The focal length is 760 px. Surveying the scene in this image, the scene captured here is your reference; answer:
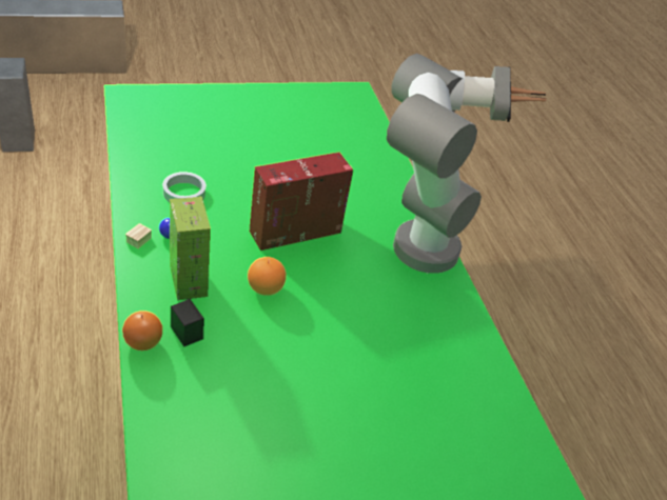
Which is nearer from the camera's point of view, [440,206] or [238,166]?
[440,206]

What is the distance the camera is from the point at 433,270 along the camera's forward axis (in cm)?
156.8

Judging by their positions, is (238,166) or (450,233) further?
(238,166)

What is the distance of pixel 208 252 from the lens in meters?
1.362

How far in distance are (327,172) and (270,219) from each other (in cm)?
14.6

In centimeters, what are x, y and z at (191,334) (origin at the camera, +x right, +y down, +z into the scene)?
(-25.0, 14.8, 133.2)

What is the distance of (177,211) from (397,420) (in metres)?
0.528

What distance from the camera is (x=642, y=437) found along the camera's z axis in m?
2.136

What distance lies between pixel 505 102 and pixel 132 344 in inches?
34.97

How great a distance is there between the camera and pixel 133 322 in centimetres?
129.0

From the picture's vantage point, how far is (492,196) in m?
2.866

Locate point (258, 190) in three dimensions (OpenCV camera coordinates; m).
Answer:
(-0.146, -0.117, 1.489)

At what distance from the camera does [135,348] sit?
130.2cm

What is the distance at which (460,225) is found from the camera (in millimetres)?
1529

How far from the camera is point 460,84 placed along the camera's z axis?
1.597 m

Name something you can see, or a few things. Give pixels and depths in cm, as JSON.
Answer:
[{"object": "box", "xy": [190, 247], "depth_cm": 134.2}, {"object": "block", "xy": [138, 236], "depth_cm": 150.5}]

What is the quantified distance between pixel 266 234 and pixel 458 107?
0.491 metres
